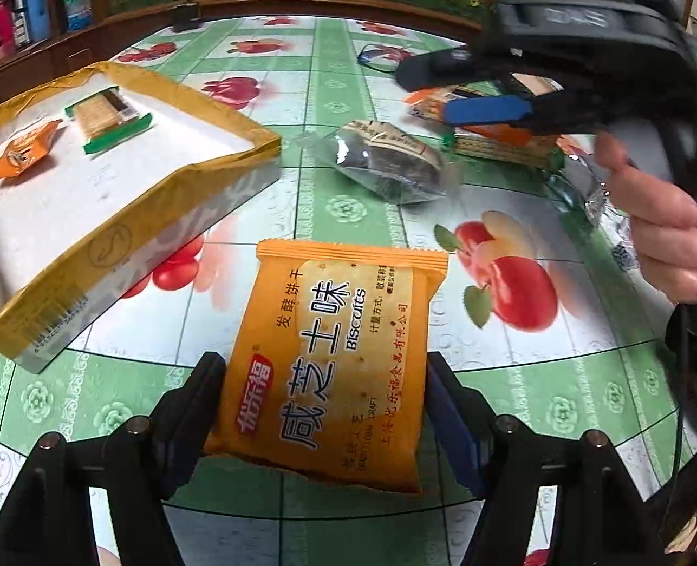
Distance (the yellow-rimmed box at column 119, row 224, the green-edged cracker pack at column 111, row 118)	0.161 metres
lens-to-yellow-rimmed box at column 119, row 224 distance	0.109 metres
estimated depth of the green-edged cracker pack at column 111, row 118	0.189 metres
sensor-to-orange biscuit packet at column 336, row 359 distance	0.108 metres
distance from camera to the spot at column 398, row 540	0.094 metres
